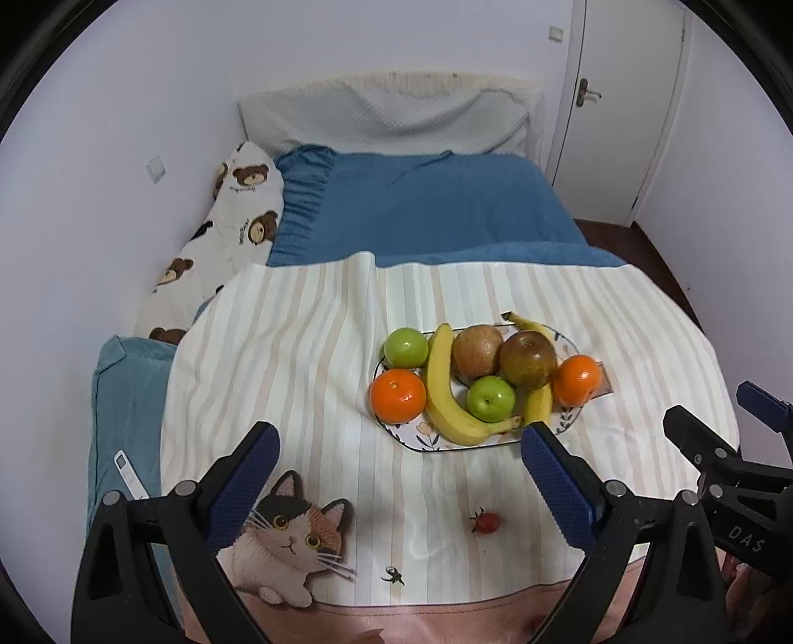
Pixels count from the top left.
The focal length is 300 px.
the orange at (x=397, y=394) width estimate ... 6.2 cm
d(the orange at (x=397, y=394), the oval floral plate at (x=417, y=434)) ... 5.5 cm
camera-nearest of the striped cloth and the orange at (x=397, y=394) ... the orange
